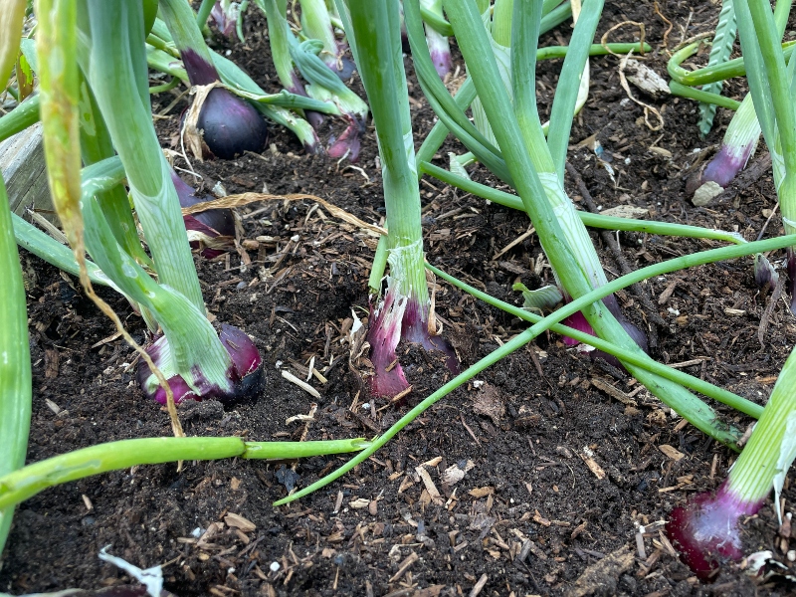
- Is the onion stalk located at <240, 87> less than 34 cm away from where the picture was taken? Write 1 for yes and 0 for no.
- 0
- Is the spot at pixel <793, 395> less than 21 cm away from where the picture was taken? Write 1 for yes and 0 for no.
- 0
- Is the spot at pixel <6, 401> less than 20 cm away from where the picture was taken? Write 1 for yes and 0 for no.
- 0
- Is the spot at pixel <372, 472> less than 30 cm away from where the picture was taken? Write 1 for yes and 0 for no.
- 0
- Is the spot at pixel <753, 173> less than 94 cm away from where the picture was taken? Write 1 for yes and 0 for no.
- 1
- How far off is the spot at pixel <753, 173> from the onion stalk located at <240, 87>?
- I get 31.4 cm.
